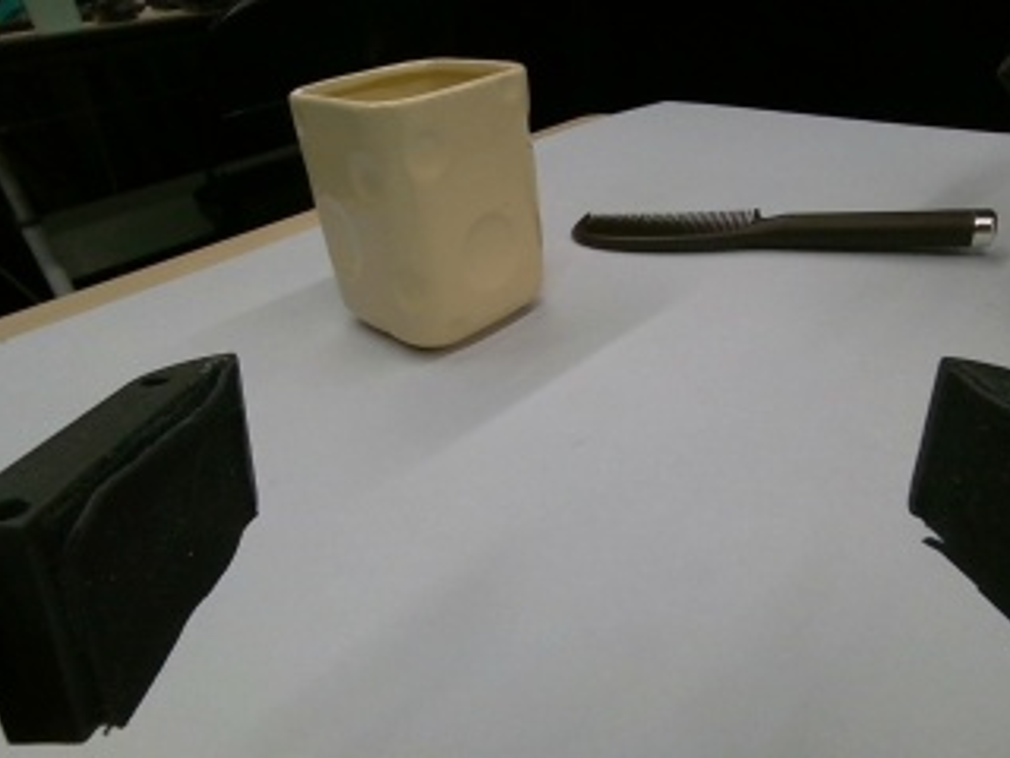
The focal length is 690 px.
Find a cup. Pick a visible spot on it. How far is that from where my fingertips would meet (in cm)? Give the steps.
Where the fingertips would meet: at (594, 391), depth: about 11.2 cm
Cup: at (415, 137), depth: about 25.8 cm
Forward = object depth - fingertip depth = 25.8 - 11.2 = 14.6 cm
Right of the fingertips: about -5.5 cm
Down from the fingertips: about -9.3 cm
Straight-line distance = sqrt(forward^2 + right^2 + down^2) = sqrt(14.6^2 + (-5.5)^2 + (-9.3)^2) = 18.2 cm
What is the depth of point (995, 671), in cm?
16.6
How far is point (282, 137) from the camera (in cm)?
152.3
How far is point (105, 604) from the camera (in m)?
0.064
